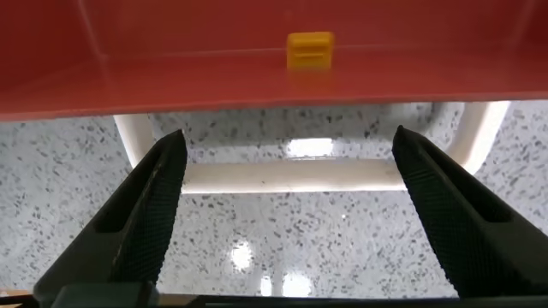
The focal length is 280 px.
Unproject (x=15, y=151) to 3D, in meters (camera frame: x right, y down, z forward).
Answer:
(-0.143, -0.001, 0.155)

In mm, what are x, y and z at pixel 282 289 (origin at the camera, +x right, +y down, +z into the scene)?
(10, 103, 207)

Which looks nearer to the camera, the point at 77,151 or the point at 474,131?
the point at 474,131

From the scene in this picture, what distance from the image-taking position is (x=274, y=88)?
82 millimetres

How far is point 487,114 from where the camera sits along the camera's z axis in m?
0.106

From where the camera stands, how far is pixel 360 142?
0.147 meters

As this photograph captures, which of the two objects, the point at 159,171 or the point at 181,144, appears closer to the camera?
the point at 159,171

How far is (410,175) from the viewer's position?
0.333 feet

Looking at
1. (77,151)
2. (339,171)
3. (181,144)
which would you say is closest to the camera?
(181,144)

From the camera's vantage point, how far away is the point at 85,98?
0.081 metres

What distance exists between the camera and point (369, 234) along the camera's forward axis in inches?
7.01

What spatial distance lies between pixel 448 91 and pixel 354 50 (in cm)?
5.8

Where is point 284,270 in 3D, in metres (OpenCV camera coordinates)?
(0.011, 0.084, 0.197)

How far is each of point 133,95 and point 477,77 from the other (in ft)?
0.343

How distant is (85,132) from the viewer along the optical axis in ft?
0.486

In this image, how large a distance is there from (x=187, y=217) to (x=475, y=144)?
156 millimetres

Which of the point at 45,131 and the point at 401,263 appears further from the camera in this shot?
the point at 401,263

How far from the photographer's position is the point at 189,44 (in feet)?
0.411

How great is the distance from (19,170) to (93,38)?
0.100 meters

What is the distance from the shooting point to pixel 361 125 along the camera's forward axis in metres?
0.143

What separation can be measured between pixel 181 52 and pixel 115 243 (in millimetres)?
91

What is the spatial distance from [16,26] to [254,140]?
0.332ft

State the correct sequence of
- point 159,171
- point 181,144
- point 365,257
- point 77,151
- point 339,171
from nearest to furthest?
point 159,171
point 181,144
point 339,171
point 77,151
point 365,257
